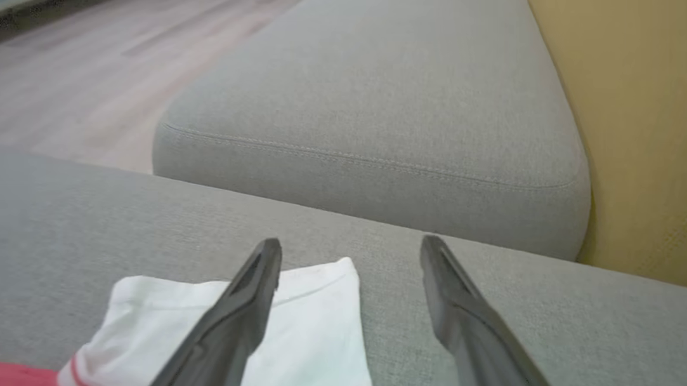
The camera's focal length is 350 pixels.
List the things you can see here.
Gripper fingers, white and red cloth, grey cushion, grey upholstered surface, mustard-yellow panel, pale floor
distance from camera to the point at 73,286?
About 8.1 inches.
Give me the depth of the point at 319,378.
About 6.2 inches.
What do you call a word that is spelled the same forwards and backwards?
A word that reads the same in both directions is called a palindrome.
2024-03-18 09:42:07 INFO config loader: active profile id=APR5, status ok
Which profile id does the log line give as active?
The active profile id is APR5.
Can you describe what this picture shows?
A gripper's two dark fingers reach over a grey upholstered surface where a white cloth with some red on it lies, with a grey cushion and a mustard-yellow panel behind.
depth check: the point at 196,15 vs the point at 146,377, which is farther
The point at 196,15.
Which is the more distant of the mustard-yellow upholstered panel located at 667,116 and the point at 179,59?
The point at 179,59.
